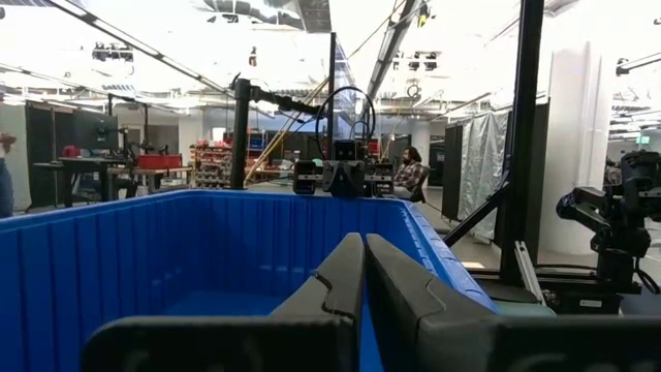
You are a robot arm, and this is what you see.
Q1. Measure how far the spot at x=446, y=113 and the spot at x=133, y=250 are from each other. I need it in mm.
A1. 4971

Q2. Could you check if the spot at x=133, y=250 is closer to the camera than 100 millimetres? Return a boolean.
A2. False

Q3. Please estimate how far the spot at x=409, y=296 lies from the spot at x=596, y=177. I need it in mm.
A3. 4012

Q4. How far back is the spot at x=0, y=243 relative to the spot at x=409, y=296, as seen by the camera, in mm?
A4. 151

Q5. Could you figure out which of the spot at x=201, y=98 and the spot at x=596, y=177 is farther away?
A5. spot at x=201, y=98

Q6. Are the camera and the spot at x=446, y=113 less than 10000 millimetres apart? Return a boolean.
A6. True

